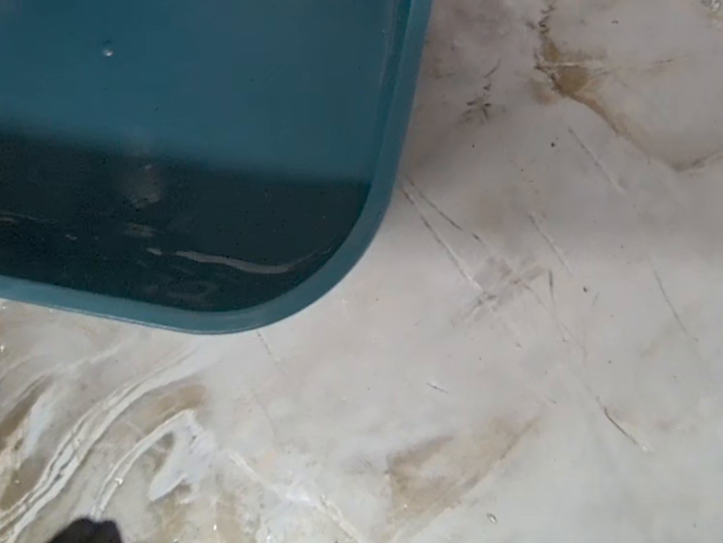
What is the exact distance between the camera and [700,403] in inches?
9.03

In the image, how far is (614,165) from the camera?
0.766ft

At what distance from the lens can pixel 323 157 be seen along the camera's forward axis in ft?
0.794

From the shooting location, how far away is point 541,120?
0.237 meters

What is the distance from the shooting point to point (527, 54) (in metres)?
0.238

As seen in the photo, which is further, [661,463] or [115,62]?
[115,62]

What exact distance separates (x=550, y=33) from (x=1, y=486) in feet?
0.819

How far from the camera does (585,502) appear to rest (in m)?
0.234

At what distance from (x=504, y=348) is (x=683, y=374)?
65 mm

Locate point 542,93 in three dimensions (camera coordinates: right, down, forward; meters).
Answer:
(0.070, -0.063, 0.237)

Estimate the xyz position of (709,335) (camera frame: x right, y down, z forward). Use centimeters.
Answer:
(12.7, 2.1, 22.9)

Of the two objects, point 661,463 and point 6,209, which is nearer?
point 661,463

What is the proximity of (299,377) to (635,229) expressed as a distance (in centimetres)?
13.2

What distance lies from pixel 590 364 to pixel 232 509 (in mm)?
134

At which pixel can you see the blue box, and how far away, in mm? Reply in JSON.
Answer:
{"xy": [223, 80], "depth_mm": 247}

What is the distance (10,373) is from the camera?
0.847ft

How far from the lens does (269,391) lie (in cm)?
24.7
